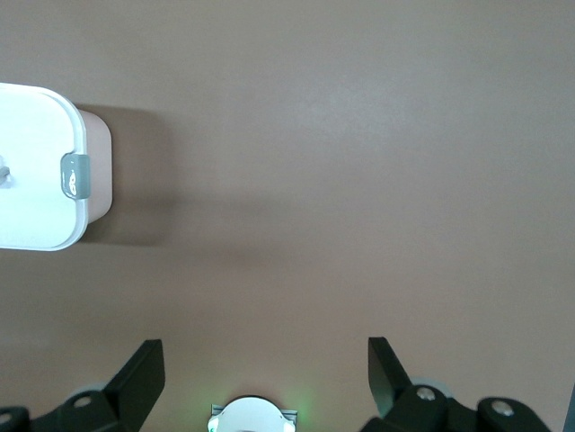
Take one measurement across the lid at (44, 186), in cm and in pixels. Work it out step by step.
Actual size ≈ 23.4 cm
Opposite edges: (44, 89), (44, 249)
Size in the image = 249 - 89 = 160 px
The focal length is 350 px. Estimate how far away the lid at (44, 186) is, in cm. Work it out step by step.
Depth = focal length * actual size / size in the image = 350 * 23.4 / 160 = 51.2 cm
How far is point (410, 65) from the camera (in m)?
0.606
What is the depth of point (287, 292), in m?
0.694
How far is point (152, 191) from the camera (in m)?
0.657
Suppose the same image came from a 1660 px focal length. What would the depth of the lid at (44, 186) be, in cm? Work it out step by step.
Depth = focal length * actual size / size in the image = 1660 * 23.4 / 160 = 242.8 cm
